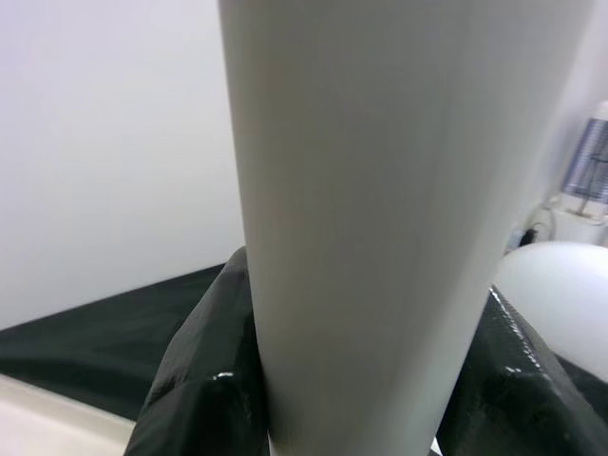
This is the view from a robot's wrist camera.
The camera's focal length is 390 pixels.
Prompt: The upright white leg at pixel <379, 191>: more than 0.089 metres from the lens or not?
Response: No

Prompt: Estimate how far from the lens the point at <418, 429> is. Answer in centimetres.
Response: 6.2

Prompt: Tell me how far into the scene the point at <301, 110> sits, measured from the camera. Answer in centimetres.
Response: 4.9

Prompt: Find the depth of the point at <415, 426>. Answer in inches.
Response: 2.4

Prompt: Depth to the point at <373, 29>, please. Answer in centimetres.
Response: 4.3

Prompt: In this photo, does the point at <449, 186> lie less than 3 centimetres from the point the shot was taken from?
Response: No

